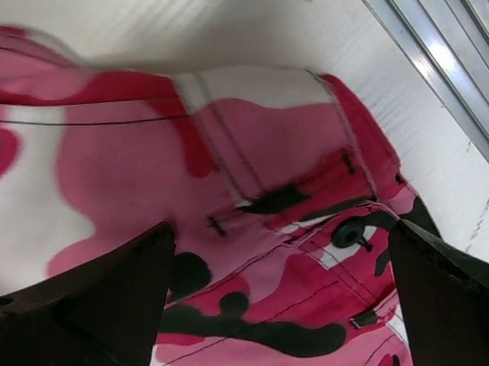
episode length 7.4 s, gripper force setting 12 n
pointing line of jaws within 0.5 in of the point at (259, 128) Answer: no
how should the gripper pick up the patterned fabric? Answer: pinch a fold gently and lift slowly
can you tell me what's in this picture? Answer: a pink, black and white camouflage-patterned garment lies on a pale surface, with two dark gripper fingers reaching in at the bottom and a strip of metal at the top right.
How far should the hand move laterally to line up with the metal rail at (456, 59), in inches? A rough figure will do. Answer: My estimate is 4 in to the right.
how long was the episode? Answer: the episode was 7.4 s long.
Measure how far the black button at (348, 234) is from the gripper's fingertips. I need it in inches. A rough figure will do. Answer: About 2 in from the black button at (348, 234).
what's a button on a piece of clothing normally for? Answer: fastening the fabric closed
